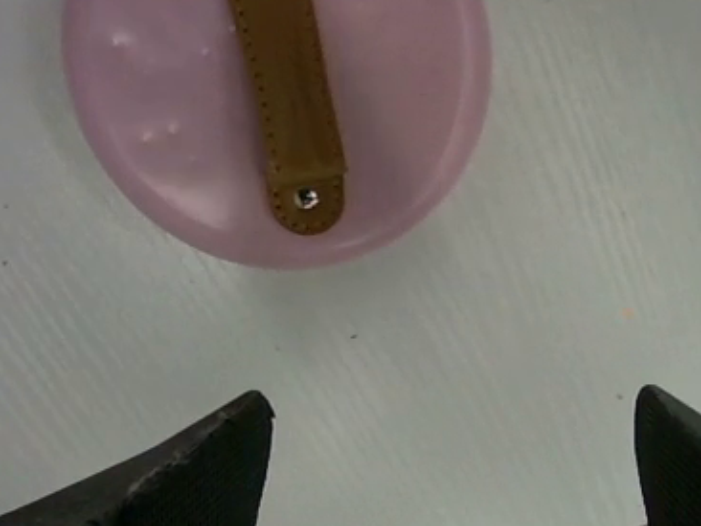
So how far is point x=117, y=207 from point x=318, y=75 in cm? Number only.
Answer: 7.7
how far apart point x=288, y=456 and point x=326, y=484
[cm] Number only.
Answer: 1.7
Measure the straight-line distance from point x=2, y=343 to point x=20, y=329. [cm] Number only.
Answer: 0.7
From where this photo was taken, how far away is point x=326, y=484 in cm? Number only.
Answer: 25.1
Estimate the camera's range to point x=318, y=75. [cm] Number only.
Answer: 18.2
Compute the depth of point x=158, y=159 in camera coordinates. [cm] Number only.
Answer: 19.8
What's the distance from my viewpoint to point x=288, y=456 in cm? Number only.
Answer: 24.7
